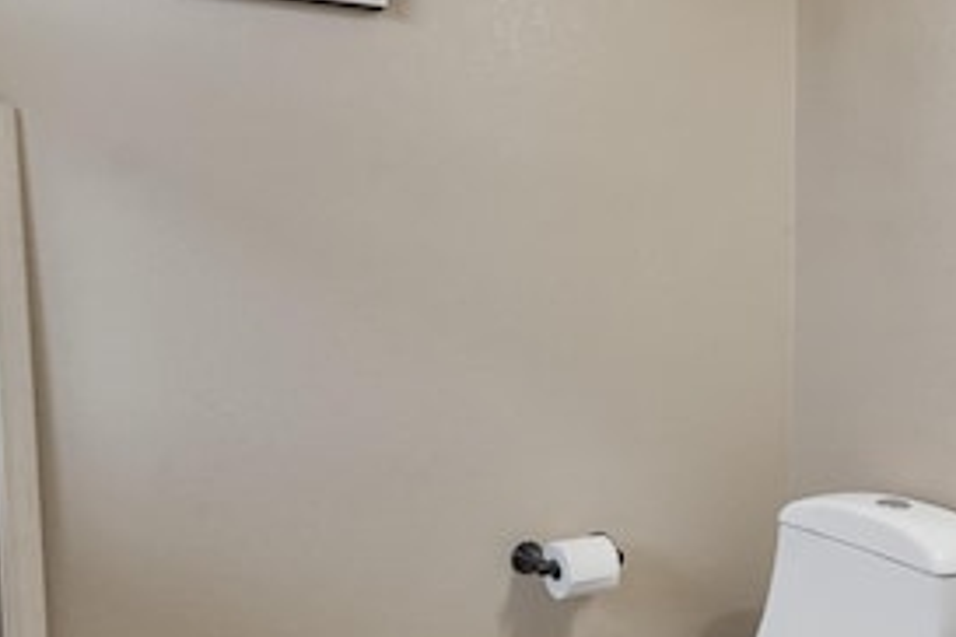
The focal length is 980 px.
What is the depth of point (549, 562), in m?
1.778
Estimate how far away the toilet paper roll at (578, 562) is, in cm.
175.7
